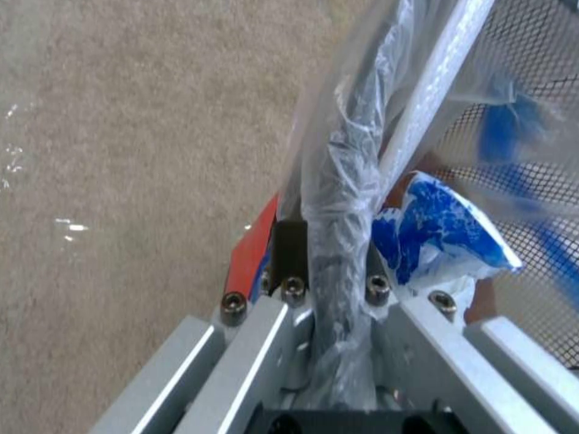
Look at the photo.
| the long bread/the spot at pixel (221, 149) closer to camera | Not in view. |
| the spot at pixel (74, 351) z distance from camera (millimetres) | 332 |
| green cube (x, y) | No green cube in view. |
